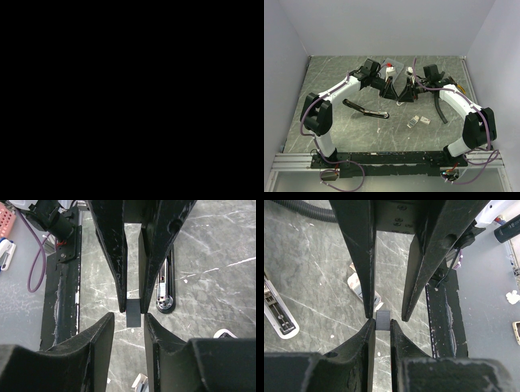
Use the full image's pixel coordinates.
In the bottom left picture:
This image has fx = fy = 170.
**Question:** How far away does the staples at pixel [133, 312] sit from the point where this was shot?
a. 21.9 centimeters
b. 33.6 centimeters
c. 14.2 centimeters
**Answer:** c

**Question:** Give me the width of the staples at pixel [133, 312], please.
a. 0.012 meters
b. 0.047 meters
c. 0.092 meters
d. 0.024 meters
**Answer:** a

